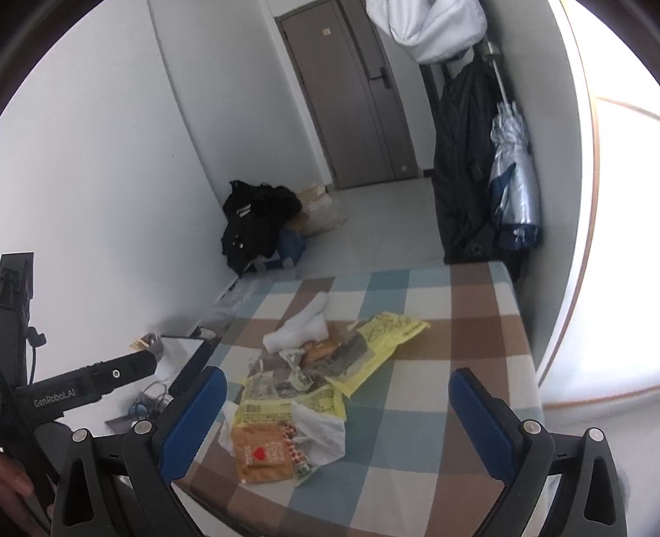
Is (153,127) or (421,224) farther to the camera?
(421,224)

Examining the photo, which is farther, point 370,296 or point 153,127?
point 153,127

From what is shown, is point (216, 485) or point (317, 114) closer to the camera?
point (216, 485)

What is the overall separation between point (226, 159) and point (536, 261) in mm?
1558

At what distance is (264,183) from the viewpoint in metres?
1.65

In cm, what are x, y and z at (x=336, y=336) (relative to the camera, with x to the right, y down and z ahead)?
(0.8, 8.6, 33.3)

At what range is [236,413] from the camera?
257mm

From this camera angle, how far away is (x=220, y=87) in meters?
1.31

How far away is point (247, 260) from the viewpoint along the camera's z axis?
1.16 metres

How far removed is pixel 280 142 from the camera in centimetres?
191.0

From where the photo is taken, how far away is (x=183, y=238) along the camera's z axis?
112.7 cm

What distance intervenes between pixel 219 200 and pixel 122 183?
58.6cm

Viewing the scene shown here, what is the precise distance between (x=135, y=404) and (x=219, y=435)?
2.798 feet

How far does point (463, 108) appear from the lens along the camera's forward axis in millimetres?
319

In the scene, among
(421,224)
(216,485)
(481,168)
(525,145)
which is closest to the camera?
(216,485)

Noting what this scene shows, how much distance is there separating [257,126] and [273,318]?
171.4cm

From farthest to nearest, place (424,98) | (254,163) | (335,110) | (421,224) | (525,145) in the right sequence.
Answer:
1. (335,110)
2. (424,98)
3. (254,163)
4. (421,224)
5. (525,145)

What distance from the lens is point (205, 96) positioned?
1207 millimetres

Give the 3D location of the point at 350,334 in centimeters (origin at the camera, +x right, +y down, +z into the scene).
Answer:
(2.5, 8.4, 33.1)

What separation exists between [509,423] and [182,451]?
10.6 centimetres

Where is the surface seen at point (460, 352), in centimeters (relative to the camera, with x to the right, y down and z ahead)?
(14.1, 8.9, 25.4)

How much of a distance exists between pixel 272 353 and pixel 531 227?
406 mm

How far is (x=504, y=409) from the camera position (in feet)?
0.22
